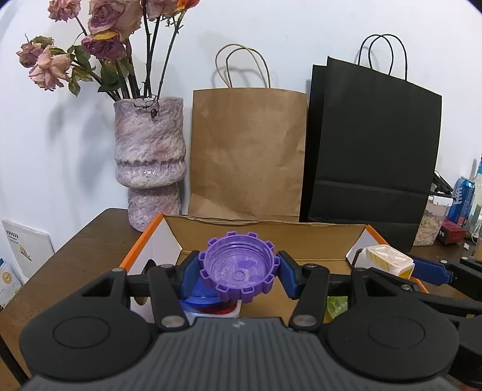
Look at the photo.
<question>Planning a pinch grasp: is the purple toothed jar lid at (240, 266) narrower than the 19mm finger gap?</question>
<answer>no</answer>
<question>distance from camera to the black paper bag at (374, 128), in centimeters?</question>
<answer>29.9</answer>
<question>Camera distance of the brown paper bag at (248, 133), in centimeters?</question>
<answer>36.1</answer>
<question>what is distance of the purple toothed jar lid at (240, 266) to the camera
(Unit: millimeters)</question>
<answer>145</answer>
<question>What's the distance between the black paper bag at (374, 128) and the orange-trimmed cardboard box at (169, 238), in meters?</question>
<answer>0.359</answer>
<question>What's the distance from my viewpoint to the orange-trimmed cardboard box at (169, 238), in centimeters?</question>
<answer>31.2</answer>
